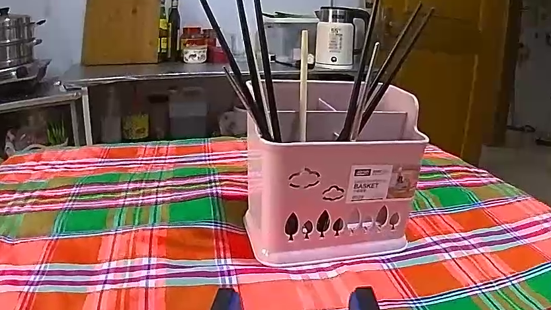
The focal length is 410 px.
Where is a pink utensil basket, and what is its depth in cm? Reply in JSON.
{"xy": [323, 198], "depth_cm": 32.9}
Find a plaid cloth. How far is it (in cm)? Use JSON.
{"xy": [69, 269], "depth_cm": 29.8}
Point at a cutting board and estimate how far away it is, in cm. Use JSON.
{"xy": [121, 24], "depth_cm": 142.9}
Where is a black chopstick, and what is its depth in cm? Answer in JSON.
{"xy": [271, 99], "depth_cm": 30.1}
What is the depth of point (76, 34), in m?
1.414
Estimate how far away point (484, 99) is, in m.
1.994
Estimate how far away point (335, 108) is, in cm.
39.1
